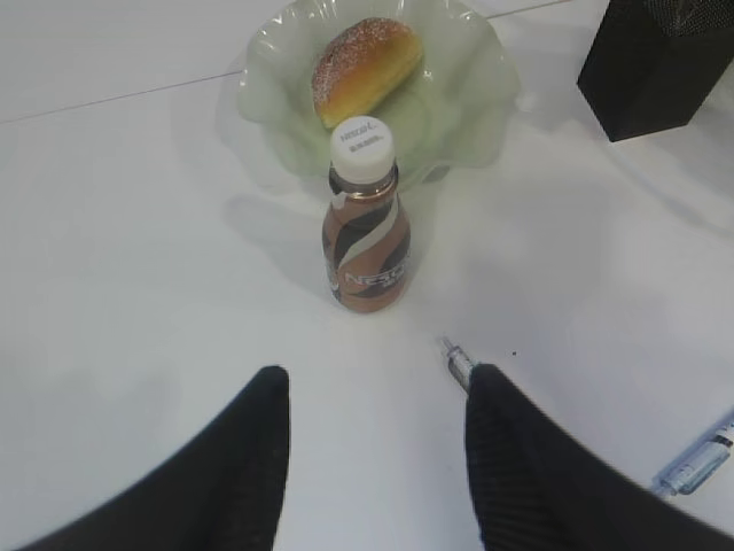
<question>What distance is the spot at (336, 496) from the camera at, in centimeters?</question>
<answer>35.3</answer>
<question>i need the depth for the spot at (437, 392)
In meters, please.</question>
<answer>0.382</answer>
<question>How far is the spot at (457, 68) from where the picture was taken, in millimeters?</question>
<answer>486</answer>
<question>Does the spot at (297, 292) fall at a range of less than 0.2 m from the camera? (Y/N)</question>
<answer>N</answer>
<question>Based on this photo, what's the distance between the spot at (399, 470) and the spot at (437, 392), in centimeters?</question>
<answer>5.6</answer>
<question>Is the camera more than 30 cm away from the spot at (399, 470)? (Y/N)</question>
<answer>Y</answer>
